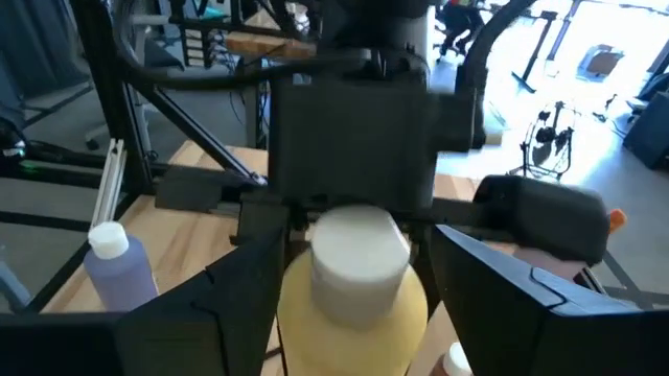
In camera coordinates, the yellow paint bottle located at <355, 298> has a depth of 4in.
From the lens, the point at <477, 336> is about 3in away.
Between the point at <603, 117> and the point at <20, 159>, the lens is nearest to the point at <20, 159>.
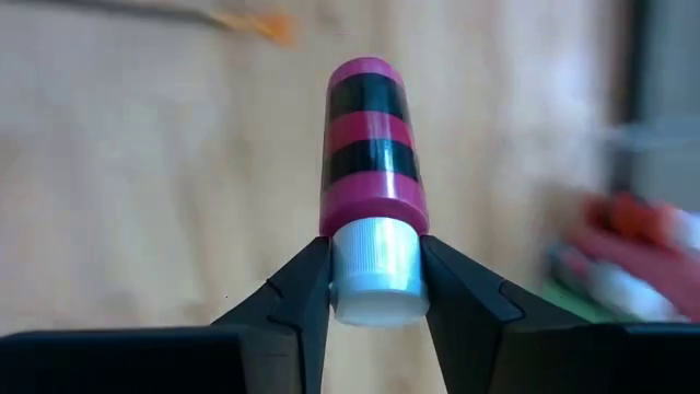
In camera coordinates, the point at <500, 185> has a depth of 13in.
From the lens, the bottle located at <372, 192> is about 4in away.
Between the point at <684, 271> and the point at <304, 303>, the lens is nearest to the point at <304, 303>.
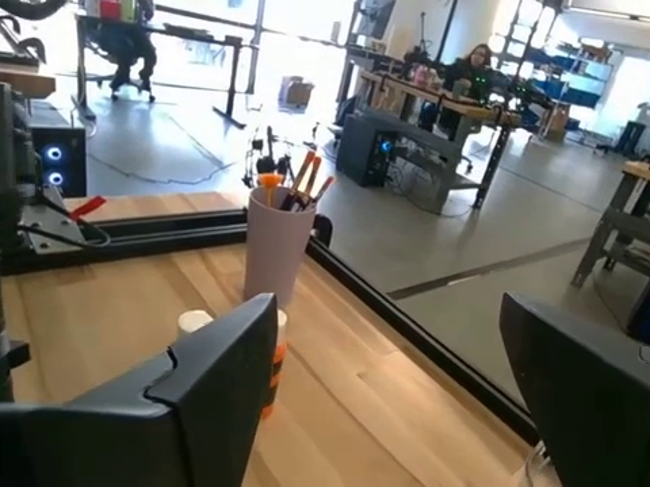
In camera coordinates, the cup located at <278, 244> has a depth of 19in.
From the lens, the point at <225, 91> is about 187in away.
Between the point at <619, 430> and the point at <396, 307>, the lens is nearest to the point at <619, 430>.
